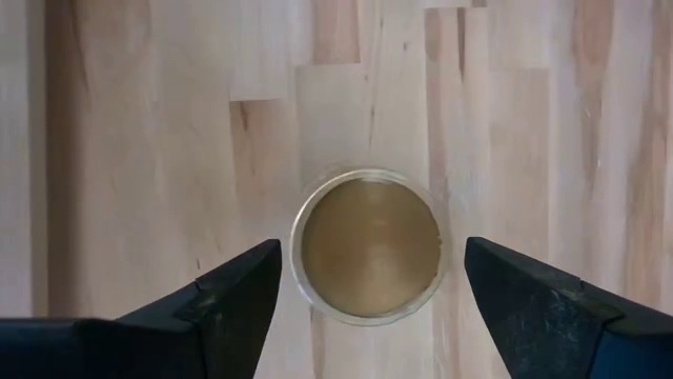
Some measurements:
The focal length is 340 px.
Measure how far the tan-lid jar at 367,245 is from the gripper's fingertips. roughly 0.5 inches
